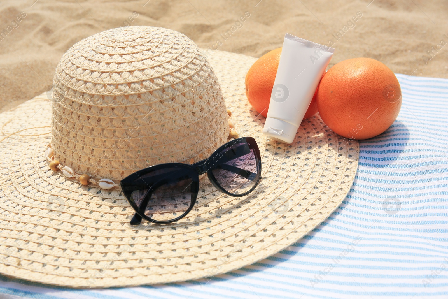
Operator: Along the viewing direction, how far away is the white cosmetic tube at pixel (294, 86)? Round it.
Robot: Roughly 0.43 m from the viewpoint.
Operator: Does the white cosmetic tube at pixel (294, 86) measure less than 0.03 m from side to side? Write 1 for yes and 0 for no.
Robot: 0
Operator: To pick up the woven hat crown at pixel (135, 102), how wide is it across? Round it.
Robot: 0.16 m wide.
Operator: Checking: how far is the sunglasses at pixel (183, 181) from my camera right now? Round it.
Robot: 0.37 m or so.
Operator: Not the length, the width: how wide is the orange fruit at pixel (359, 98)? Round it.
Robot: Maybe 0.09 m.
